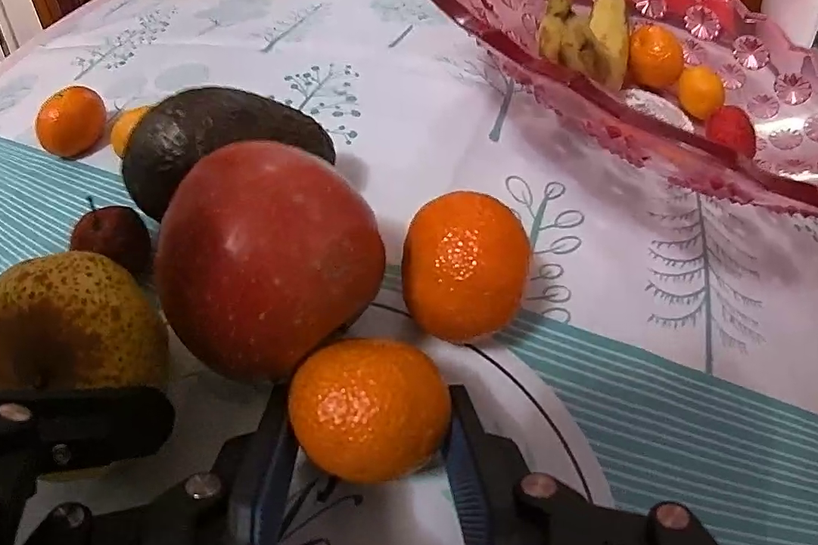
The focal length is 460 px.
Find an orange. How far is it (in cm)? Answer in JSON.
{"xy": [368, 406], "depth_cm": 9.5}
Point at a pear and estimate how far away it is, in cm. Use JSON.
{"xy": [66, 321], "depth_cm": 9.5}
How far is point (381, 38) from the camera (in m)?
0.280
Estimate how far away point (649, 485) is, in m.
0.113
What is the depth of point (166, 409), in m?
0.107
